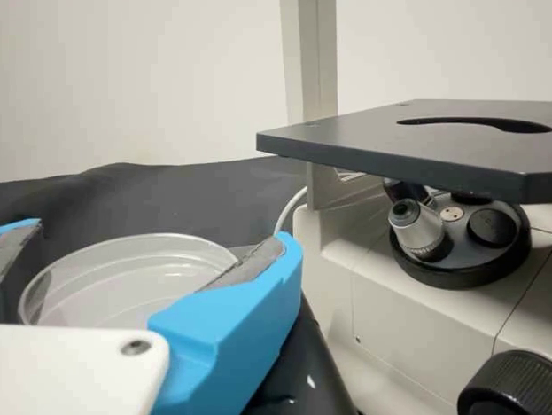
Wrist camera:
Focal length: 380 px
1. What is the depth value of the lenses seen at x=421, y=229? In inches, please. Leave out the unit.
8.0
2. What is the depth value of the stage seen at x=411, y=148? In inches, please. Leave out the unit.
6.9
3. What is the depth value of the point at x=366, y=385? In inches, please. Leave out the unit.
10.7
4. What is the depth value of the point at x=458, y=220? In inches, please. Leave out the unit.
9.2
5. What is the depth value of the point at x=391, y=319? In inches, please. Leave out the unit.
9.9
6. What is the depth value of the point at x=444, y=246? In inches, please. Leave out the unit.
8.6
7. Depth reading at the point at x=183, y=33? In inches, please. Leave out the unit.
34.4
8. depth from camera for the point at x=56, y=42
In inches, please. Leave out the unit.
36.1
